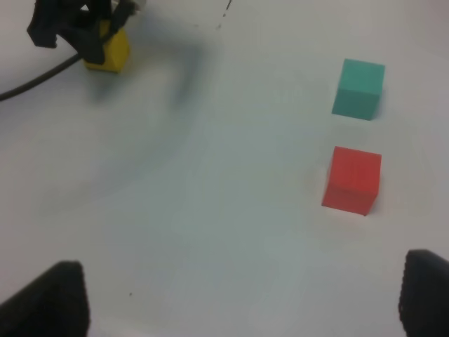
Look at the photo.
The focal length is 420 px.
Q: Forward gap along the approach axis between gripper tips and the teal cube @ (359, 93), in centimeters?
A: 30.4cm
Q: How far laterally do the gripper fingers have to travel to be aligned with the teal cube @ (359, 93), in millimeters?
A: right by 127mm
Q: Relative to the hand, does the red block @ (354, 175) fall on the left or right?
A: right
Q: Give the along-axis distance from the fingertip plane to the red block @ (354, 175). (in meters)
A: 0.224m
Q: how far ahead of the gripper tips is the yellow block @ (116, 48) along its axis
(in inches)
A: 14.7in
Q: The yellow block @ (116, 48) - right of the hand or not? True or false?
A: false
